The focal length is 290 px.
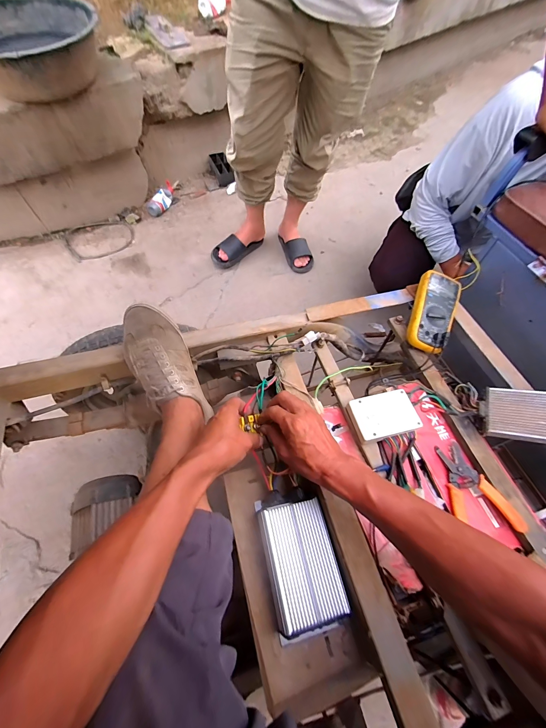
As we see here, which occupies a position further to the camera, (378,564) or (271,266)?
(271,266)

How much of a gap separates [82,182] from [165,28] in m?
0.706

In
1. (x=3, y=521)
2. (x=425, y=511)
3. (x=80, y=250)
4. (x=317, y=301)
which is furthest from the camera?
(x=80, y=250)

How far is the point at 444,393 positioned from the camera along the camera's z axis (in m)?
0.582

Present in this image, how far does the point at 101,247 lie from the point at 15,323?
18.78 inches

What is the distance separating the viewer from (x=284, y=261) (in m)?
1.312

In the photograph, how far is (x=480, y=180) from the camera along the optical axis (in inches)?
30.19

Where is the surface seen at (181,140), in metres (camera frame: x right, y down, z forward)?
(-0.435, -1.065, 1.397)

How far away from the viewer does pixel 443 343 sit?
0.596 m

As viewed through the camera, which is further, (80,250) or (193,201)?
(193,201)

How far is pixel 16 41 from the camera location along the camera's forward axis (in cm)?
100.9

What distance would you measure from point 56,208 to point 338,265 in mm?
1248

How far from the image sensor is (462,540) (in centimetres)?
30.0

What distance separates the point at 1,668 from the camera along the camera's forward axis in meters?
0.180

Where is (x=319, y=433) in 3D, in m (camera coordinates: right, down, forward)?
(0.065, 0.097, 0.411)

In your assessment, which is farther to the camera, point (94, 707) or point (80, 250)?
point (80, 250)

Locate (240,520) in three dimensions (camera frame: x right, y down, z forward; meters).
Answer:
(-0.053, 0.252, 0.474)

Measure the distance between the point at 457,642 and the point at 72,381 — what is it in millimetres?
716

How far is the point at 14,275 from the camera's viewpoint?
1239mm

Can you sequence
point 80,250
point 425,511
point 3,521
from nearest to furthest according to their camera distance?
point 425,511, point 3,521, point 80,250

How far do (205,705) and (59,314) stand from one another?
4.302ft

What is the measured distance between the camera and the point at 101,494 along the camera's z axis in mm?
599

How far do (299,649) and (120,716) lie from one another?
0.970 ft
